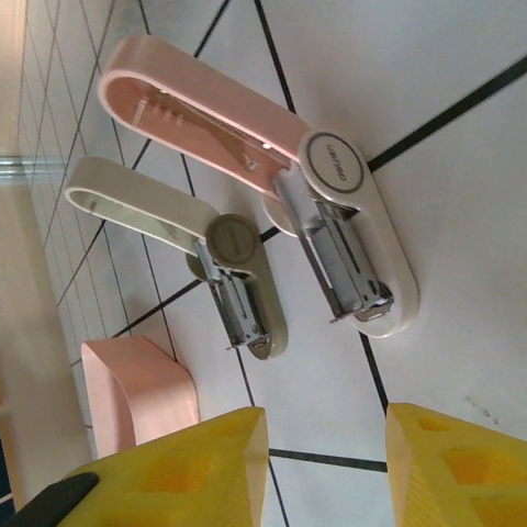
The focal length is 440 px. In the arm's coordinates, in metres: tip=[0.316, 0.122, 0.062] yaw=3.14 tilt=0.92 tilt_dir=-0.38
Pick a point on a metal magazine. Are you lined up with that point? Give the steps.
Metal magazine: pixel (344, 264)
Where the gripper would land if it went straight down: (463, 365)
Gap right in the picture: about -0.029 m
Gap up in the picture: about 0.029 m
Picture right, in the arm's axes = (cos(yaw), sin(yaw)) = (cos(3.14), sin(3.14)) = (-1.000, 0.002)
Picture up, in the arm's axes = (-sin(yaw), cos(yaw)) = (-0.002, -1.000)
Move = gap right * picture right + gap up * picture up = -0.029 * (-1.000, 0.002) + 0.029 * (-0.002, -1.000) = (0.029, -0.029) m
Goal = tip + move = (0.316, 0.122) + (0.029, -0.029) = (0.345, 0.093) m
Length of the move = sqrt(0.029^2 + (-0.029)^2) = 0.041 m
Lined up (within 0.02 m)? 0.041 >= 0.02, so no
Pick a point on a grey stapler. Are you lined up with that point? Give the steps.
Grey stapler: pixel (228, 239)
Where the gripper would land if it went straight down: (463, 365)
Gap right in the picture: about -0.102 m
Gap up in the picture: about 0.032 m
Picture right, in the arm's axes = (cos(yaw), sin(yaw)) = (cos(3.14), sin(3.14)) = (-1.000, 0.002)
Picture up, in the arm's axes = (-sin(yaw), cos(yaw)) = (-0.002, -1.000)
Move = gap right * picture right + gap up * picture up = -0.102 * (-1.000, 0.002) + 0.032 * (-0.002, -1.000) = (0.102, -0.032) m
Goal = tip + move = (0.316, 0.122) + (0.102, -0.032) = (0.418, 0.090) m
Length of the move = sqrt(0.102^2 + (-0.032)^2) = 0.107 m
Lined up (within 0.02 m)? 0.107 >= 0.02, so no
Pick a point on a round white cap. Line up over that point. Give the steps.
Round white cap: pixel (333, 165)
Where the gripper would land if it went straight down: (463, 365)
Gap right in the picture: about -0.035 m
Gap up in the picture: about 0.058 m
Picture right, in the arm's axes = (cos(yaw), sin(yaw)) = (cos(3.14), sin(3.14)) = (-1.000, 0.002)
Picture up, in the arm's axes = (-sin(yaw), cos(yaw)) = (-0.002, -1.000)
Move = gap right * picture right + gap up * picture up = -0.035 * (-1.000, 0.002) + 0.058 * (-0.002, -1.000) = (0.035, -0.058) m
Goal = tip + move = (0.316, 0.122) + (0.035, -0.058) = (0.351, 0.064) m
Length of the move = sqrt(0.035^2 + (-0.058)^2) = 0.068 m
Lined up before moving (within 0.02 m)? 0.068 >= 0.02, so no
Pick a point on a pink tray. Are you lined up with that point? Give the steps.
Pink tray: pixel (141, 384)
Where the gripper would land if it went straight down: (463, 365)
Gap right in the picture: about -0.202 m
Gap up in the picture: about -0.064 m
Picture right, in the arm's axes = (cos(yaw), sin(yaw)) = (cos(3.14), sin(3.14)) = (-1.000, 0.002)
Picture up, in the arm's axes = (-sin(yaw), cos(yaw)) = (-0.002, -1.000)
Move = gap right * picture right + gap up * picture up = -0.202 * (-1.000, 0.002) + (-0.064) * (-0.002, -1.000) = (0.202, 0.064) m
Goal = tip + move = (0.316, 0.122) + (0.202, 0.064) = (0.518, 0.186) m
Length of the move = sqrt(0.202^2 + 0.064^2) = 0.212 m
Lined up (within 0.02 m)? 0.212 >= 0.02, so no
